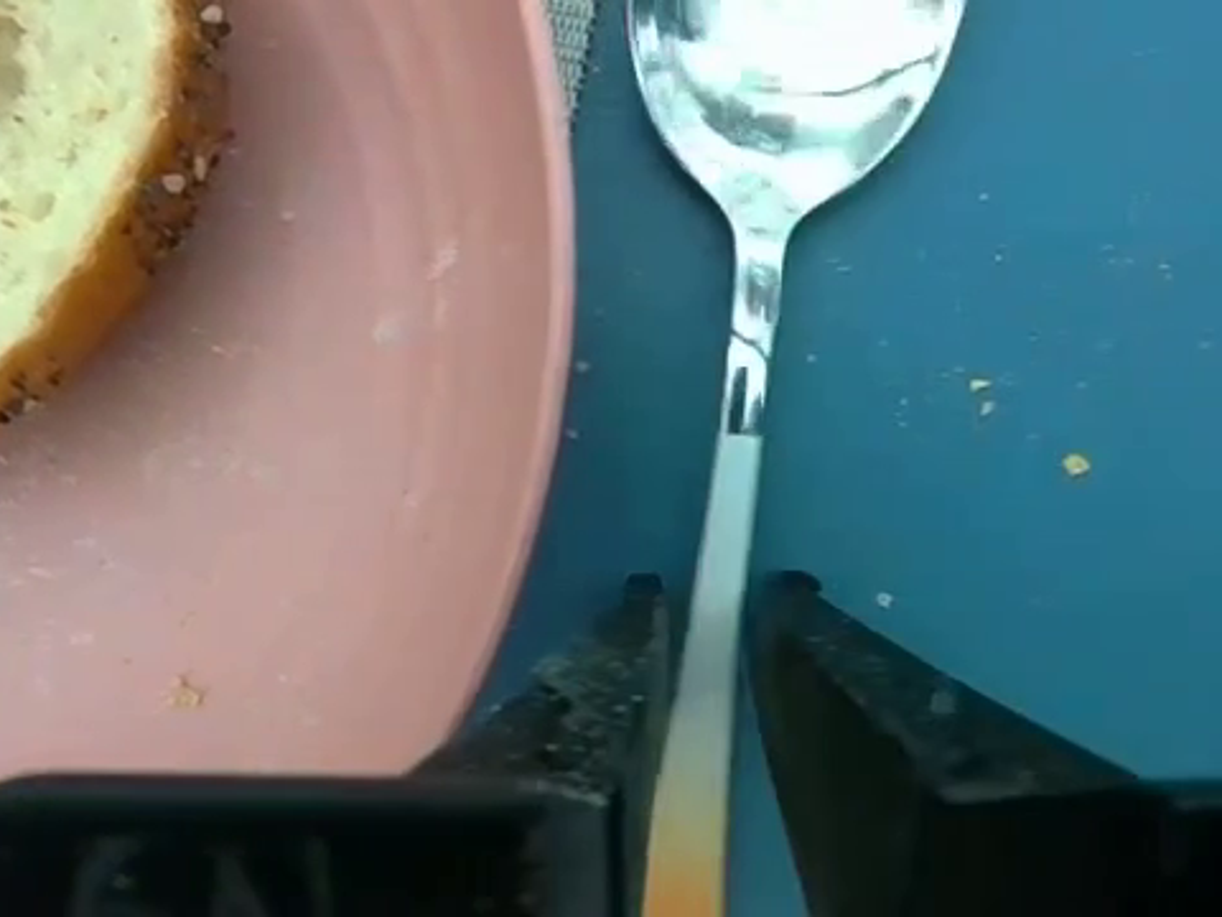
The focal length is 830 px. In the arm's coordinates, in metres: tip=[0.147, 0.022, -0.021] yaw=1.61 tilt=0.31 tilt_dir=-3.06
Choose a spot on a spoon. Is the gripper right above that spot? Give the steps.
Spoon: pixel (785, 103)
Going straight down, the gripper lands at: (703, 602)
Offset right in the image ≈ 0.010 m
Offset up in the image ≈ 0.065 m
Image right, in the arm's axes = (cos(yaw), sin(yaw)) = (cos(1.61), sin(1.61)) = (-0.039, 0.999)
Image up, in the arm's axes = (-sin(yaw), cos(yaw)) = (-0.999, -0.039)
Move = offset right × image right + offset up × image up = 0.010 × (-0.039, 0.999) + 0.065 × (-0.999, -0.039) = (-0.065, 0.007) m
Goal = tip + move = (0.147, 0.022) + (-0.065, 0.007) = (0.082, 0.029) m
Length of the move = √((-0.065)² + 0.007²) = 0.065 m
Lined up (within 0.02 m)? 0.065 ≥ 0.02, so no
